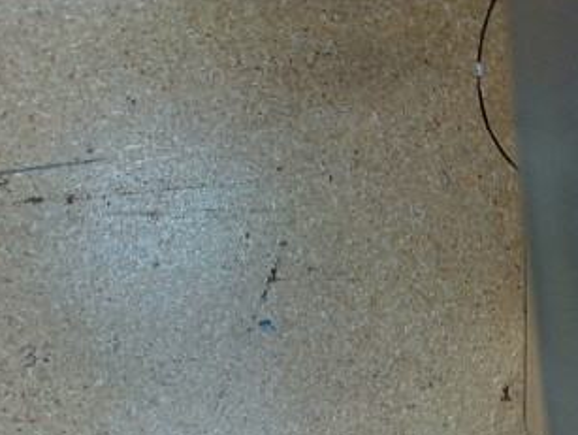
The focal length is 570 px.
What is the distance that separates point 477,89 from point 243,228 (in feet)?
0.37

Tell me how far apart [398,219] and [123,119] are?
0.389ft

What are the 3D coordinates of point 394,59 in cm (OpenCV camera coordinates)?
(4.3, -6.4, 23.3)

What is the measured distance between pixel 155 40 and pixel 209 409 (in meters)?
0.15

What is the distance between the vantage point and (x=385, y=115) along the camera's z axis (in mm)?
237

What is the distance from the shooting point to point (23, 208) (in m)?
0.22

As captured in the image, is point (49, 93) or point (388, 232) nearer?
point (49, 93)

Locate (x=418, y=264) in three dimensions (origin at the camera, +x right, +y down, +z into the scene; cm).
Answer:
(5.7, 2.1, 25.1)

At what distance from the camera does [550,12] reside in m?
0.23

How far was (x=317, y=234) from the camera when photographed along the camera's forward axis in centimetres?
24.2

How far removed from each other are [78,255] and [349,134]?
0.387ft

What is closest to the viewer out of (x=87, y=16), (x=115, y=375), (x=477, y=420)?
(x=87, y=16)

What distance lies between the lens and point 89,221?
0.23 metres

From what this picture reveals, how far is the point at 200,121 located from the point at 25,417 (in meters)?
0.14

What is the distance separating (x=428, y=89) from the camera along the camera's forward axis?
9.34 inches

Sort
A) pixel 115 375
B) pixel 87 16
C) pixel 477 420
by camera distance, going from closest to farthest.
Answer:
pixel 87 16, pixel 115 375, pixel 477 420

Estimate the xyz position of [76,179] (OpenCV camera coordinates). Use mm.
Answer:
(-81, -14, 223)

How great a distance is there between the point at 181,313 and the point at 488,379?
0.473 ft

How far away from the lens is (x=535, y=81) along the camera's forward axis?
239 mm

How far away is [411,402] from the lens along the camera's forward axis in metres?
0.26

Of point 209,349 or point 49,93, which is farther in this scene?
point 209,349

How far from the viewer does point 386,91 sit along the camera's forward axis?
23.5cm
